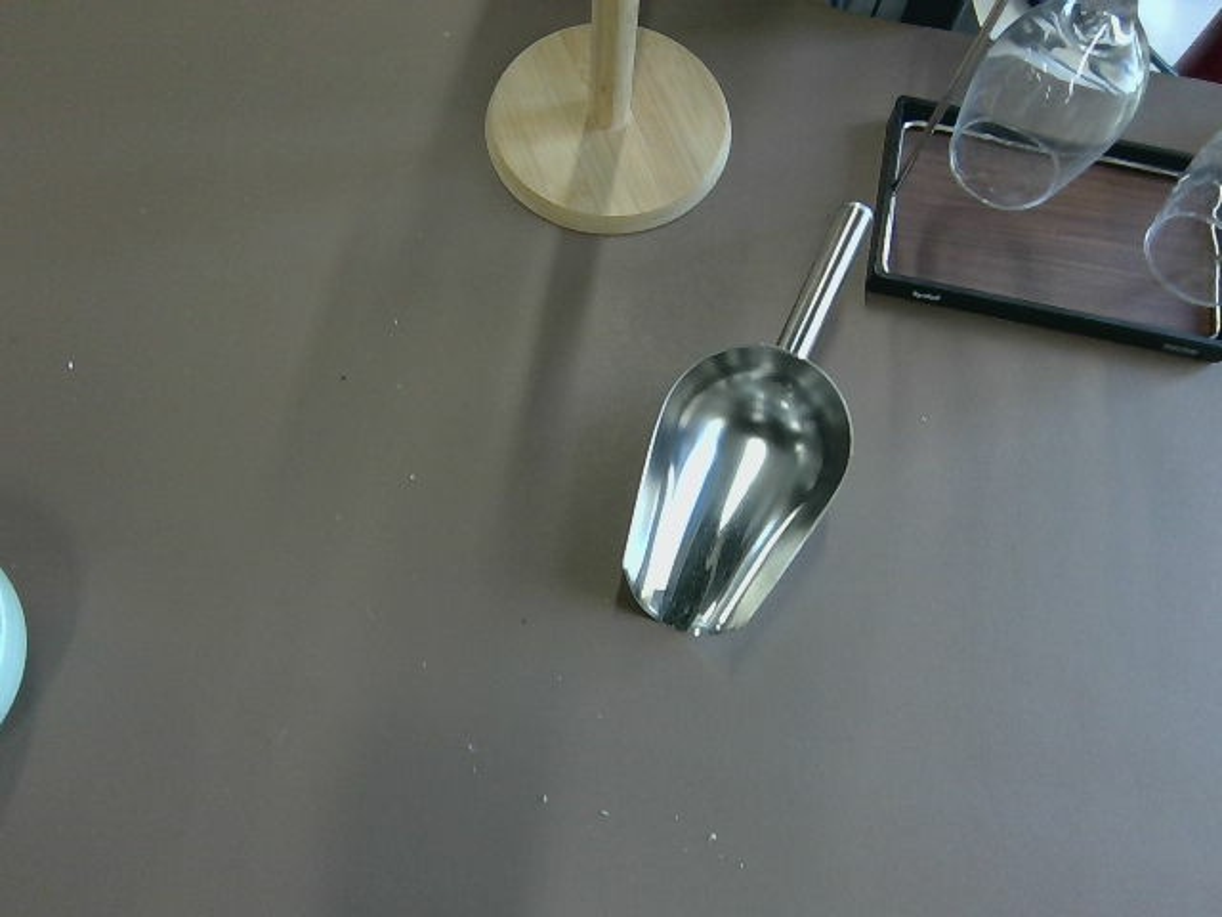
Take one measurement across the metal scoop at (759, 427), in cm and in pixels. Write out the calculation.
Physical size ≈ 24.8 cm
Edges: (663, 620), (869, 208)
Size in pixels = √((869 - 663)² + (620 - 208)²) = 461 px
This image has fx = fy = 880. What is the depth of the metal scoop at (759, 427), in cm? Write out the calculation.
Distance = focal length · physical size / size in pixels = 880 · 24.8 / 461 = 47.3 cm
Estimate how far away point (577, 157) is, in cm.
53.0
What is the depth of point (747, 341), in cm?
50.4
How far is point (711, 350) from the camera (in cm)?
50.1
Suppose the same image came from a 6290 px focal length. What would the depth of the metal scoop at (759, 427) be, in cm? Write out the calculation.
Distance = focal length · physical size / size in pixels = 6290 · 24.8 / 461 = 338.4 cm
